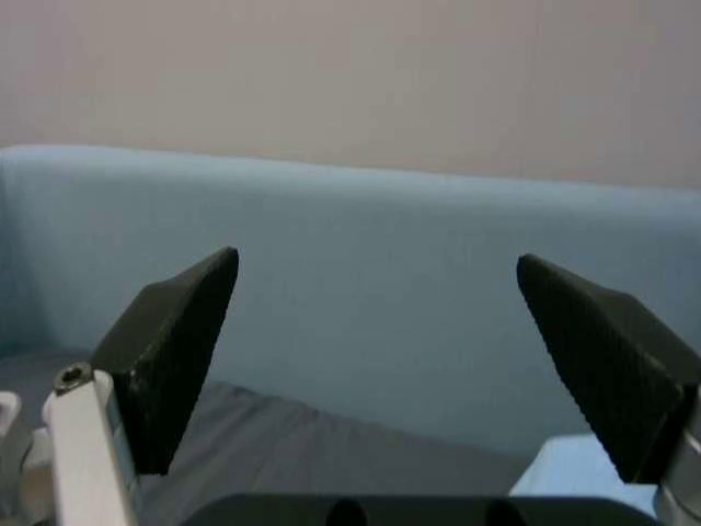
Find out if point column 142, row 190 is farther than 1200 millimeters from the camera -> no
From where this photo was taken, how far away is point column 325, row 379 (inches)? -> 27.3
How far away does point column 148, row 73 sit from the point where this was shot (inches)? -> 31.5
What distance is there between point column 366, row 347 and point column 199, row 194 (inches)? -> 15.2
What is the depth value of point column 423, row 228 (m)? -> 0.591
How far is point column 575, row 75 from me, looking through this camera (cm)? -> 61.7
